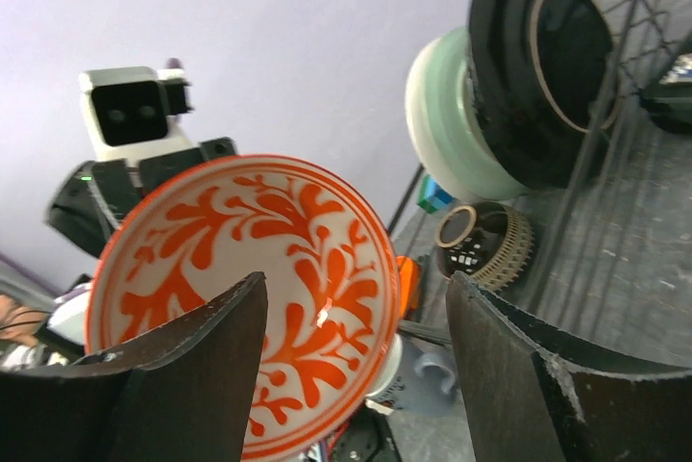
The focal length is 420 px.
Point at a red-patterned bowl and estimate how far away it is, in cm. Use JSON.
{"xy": [257, 212], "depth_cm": 17.9}
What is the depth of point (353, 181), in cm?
78.3
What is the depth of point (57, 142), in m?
0.662
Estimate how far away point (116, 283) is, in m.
0.137
